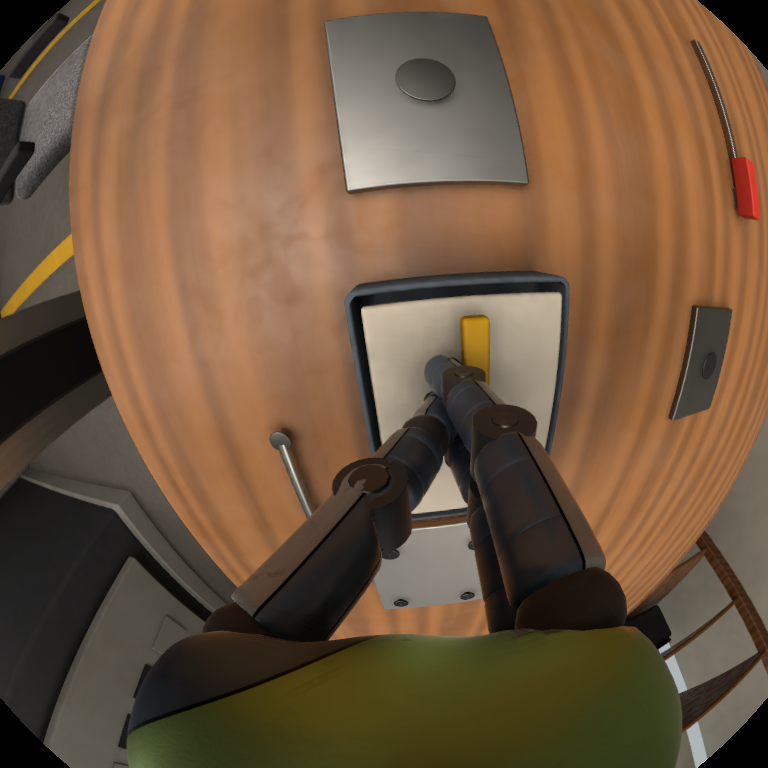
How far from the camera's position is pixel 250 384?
0.185 meters

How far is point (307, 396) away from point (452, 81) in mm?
209

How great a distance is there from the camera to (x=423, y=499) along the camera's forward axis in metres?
0.171

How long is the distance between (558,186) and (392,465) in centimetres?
17.8

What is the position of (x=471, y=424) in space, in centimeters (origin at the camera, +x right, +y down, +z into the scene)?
(2.4, 1.1, 8.0)

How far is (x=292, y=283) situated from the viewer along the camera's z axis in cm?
15.8

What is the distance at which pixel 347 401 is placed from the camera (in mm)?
189

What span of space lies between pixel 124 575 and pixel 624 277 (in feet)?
8.400

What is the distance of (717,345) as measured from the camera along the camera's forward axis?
0.152 metres

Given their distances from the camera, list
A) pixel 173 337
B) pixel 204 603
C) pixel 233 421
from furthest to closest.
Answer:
pixel 204 603 → pixel 233 421 → pixel 173 337

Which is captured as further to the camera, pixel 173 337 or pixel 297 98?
pixel 173 337

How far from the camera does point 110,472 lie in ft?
4.743

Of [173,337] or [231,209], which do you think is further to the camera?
[173,337]

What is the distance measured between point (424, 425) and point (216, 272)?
5.98 inches

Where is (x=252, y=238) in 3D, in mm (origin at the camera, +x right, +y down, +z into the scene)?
(-75, -83, 146)

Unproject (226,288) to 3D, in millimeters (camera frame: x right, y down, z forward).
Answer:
(-96, -58, 158)

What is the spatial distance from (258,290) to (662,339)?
297mm

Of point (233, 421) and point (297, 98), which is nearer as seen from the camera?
point (297, 98)

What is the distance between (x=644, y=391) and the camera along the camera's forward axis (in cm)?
18.3

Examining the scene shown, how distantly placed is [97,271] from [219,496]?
8.83 inches

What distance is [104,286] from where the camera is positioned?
152mm

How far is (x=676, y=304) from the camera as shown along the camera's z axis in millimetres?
150

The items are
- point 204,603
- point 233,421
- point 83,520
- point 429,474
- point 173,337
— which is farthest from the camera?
point 204,603
